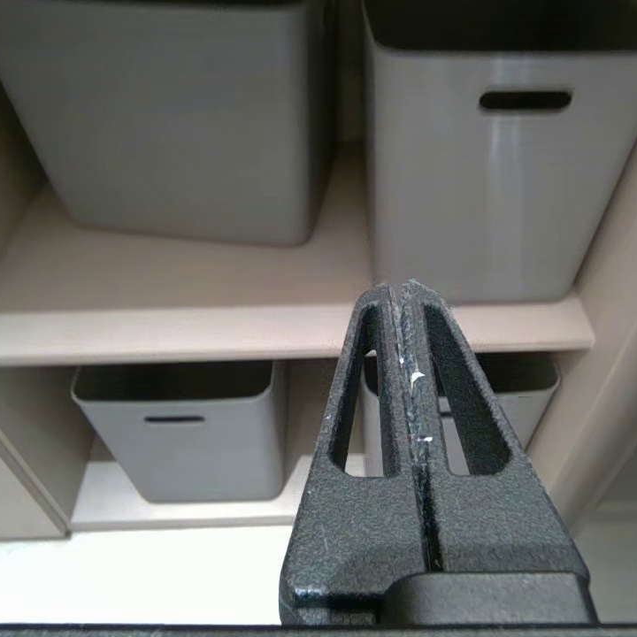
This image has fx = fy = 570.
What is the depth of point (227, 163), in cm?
64.9
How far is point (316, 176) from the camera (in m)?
0.722
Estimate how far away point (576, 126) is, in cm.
49.6
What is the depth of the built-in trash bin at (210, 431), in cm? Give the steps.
Physical size ≈ 24.4 cm
Endpoints: (99, 434), (283, 430)
Size in the image = √((283 − 99)² + (434 − 430)²) = 184 px
Distance = focal length × physical size / size in the image = 570 × 24.4 / 184 = 75.6 cm
